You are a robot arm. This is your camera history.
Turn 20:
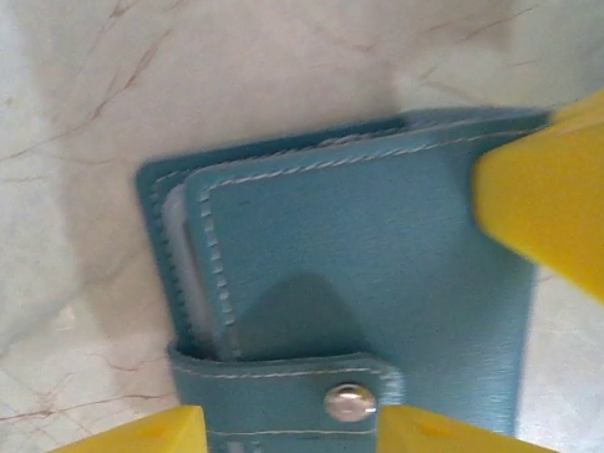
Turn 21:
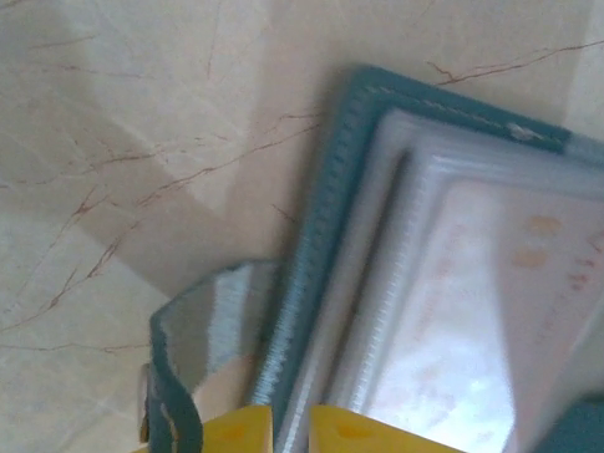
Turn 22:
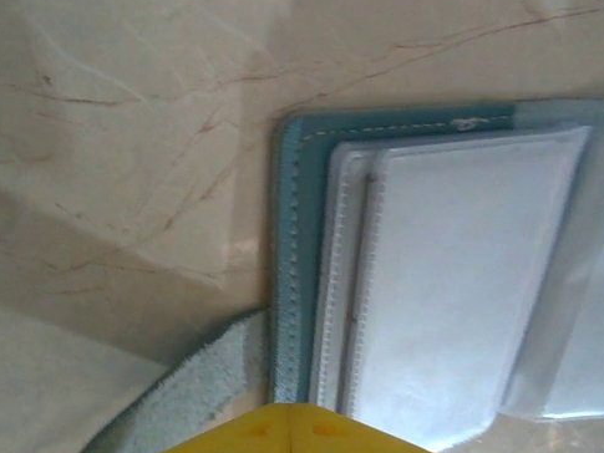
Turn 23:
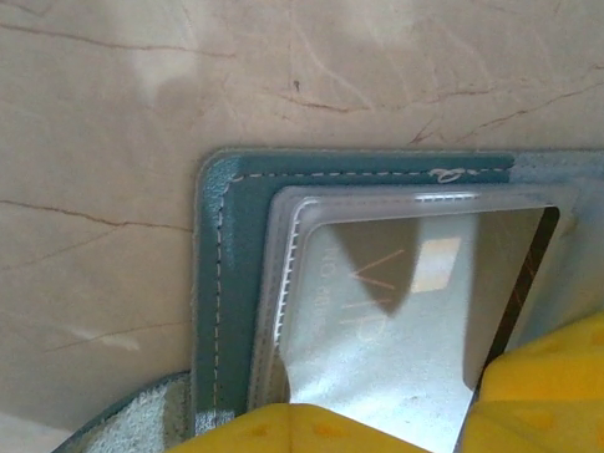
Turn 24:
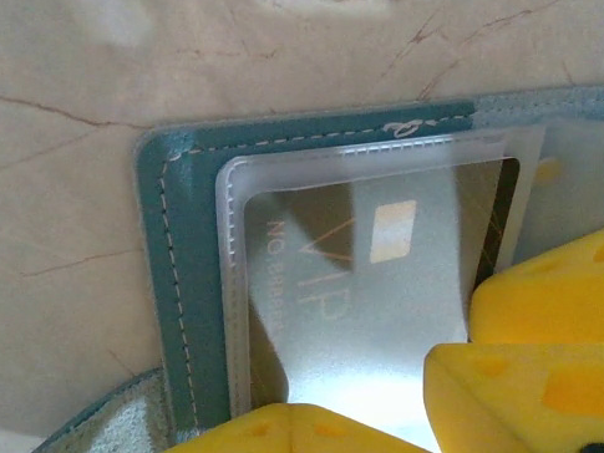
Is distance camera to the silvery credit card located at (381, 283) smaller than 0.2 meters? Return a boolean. true
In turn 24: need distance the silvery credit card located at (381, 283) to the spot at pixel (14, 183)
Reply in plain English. 0.061 meters
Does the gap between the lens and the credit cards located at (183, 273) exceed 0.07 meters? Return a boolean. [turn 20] true
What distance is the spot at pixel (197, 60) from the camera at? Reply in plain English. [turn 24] Depth: 0.067 meters.
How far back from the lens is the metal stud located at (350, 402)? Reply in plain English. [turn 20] The metal stud located at (350, 402) sits about 0.099 meters away.
